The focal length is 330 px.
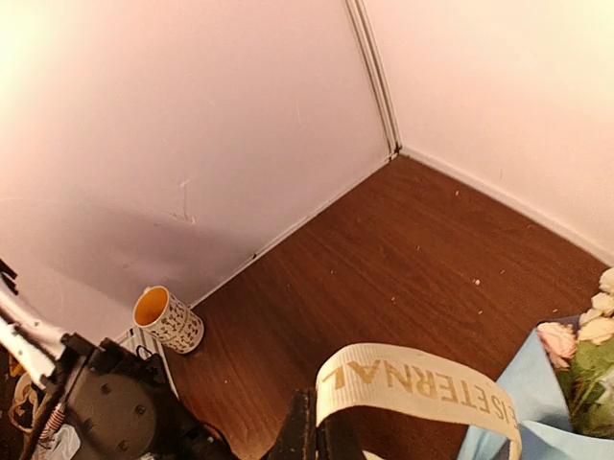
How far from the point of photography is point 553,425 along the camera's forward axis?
222 mm

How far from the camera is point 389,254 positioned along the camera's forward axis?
0.576m

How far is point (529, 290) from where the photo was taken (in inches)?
16.75

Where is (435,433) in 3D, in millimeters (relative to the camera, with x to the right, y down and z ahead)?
(161, 269, 346)

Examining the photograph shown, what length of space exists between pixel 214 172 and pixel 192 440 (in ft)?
1.629

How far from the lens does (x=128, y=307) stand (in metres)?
0.631

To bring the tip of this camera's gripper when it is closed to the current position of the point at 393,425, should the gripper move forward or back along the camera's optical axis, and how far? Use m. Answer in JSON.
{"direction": "forward", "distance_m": 0.282}

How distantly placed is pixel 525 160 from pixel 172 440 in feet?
2.044

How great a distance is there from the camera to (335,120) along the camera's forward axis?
696 mm

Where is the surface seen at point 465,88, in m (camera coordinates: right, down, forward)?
(0.278, -0.251, 0.506)

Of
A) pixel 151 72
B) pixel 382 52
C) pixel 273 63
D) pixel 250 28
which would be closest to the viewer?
pixel 151 72

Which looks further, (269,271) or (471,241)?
(269,271)

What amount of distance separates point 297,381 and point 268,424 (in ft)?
0.271

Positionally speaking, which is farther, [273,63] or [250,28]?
[273,63]

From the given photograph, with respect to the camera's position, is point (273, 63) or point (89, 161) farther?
point (273, 63)

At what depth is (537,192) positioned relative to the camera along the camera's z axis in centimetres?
49.3

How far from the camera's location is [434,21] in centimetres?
45.9

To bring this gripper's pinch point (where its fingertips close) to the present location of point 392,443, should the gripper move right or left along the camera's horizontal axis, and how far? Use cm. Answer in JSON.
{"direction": "right", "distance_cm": 10.6}

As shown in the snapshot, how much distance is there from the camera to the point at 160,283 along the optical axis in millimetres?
650

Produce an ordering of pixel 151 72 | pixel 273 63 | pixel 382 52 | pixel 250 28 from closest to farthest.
pixel 151 72
pixel 250 28
pixel 273 63
pixel 382 52

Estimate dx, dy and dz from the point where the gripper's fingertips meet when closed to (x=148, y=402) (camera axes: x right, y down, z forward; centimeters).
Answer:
(-9.9, 5.0, 6.6)

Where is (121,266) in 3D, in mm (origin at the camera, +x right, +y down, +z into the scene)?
(-389, 80, 585)

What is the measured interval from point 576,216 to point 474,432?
40.1 centimetres

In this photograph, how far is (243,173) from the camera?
25.30 inches

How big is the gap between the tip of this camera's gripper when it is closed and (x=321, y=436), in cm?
2.2

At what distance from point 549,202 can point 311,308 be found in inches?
18.65

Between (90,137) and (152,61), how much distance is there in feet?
0.540
